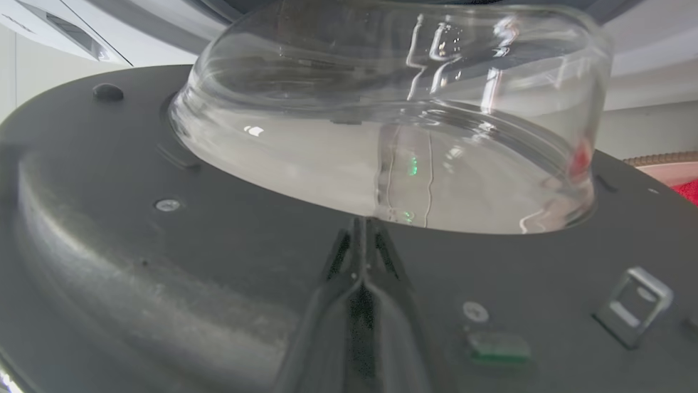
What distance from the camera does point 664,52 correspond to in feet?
0.918

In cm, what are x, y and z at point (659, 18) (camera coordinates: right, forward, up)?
(22.5, 24.3, 13.0)

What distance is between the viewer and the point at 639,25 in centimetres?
25.7

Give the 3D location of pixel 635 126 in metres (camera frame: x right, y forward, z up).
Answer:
(0.398, 0.473, 0.098)

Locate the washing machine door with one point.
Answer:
[119, 253]

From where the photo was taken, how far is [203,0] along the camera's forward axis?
290 mm

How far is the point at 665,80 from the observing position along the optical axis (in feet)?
1.072

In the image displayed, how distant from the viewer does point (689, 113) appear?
16.41 inches

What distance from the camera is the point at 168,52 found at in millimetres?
384

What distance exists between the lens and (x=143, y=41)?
0.357 meters

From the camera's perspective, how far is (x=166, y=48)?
1.241ft
